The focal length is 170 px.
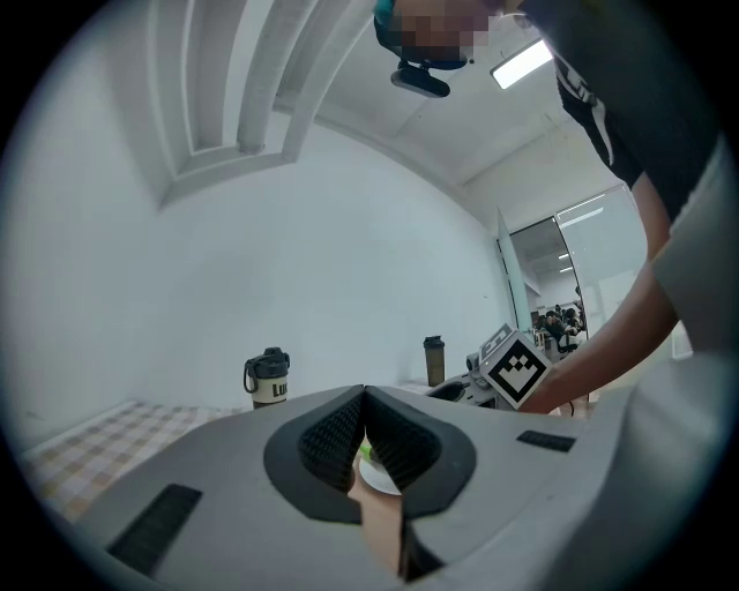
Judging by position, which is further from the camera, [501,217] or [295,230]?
[501,217]

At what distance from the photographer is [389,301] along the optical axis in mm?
901

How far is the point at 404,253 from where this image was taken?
3.490 feet

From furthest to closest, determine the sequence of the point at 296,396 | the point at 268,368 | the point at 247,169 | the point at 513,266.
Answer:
1. the point at 513,266
2. the point at 247,169
3. the point at 296,396
4. the point at 268,368

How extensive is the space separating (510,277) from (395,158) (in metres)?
2.282

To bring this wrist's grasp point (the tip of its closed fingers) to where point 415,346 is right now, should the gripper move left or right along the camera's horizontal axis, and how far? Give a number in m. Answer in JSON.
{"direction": "right", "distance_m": 0.236}

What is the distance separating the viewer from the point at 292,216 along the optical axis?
0.713 metres

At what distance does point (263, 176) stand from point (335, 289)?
2.191 feet

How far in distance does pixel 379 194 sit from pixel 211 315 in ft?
3.730

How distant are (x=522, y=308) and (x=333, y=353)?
2.632m

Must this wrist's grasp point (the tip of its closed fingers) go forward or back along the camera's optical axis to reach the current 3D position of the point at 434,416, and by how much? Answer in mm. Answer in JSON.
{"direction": "back", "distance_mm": 51}

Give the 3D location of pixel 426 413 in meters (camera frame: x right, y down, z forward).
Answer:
(0.023, 0.050, 0.062)

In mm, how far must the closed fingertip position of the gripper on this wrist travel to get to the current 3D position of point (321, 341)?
601

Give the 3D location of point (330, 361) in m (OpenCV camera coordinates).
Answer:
(-0.160, 0.272, 0.657)

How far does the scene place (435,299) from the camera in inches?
44.57

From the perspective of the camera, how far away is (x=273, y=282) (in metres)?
0.612

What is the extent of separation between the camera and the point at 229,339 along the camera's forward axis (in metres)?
0.484

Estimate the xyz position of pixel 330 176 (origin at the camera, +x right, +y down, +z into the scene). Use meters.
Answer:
(-0.235, -0.689, 0.889)

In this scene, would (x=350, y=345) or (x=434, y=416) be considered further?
(x=350, y=345)

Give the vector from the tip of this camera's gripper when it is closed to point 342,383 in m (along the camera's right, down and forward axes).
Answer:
(-0.125, 0.315, 0.548)

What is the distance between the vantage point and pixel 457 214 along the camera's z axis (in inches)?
70.79

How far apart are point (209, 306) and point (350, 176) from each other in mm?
1031

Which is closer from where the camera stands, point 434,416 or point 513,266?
point 434,416

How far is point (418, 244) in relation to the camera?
3.855ft

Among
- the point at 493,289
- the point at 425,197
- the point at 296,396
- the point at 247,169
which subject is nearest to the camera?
the point at 296,396

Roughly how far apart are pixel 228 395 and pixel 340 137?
5.374 feet

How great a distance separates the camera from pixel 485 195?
8.741 ft
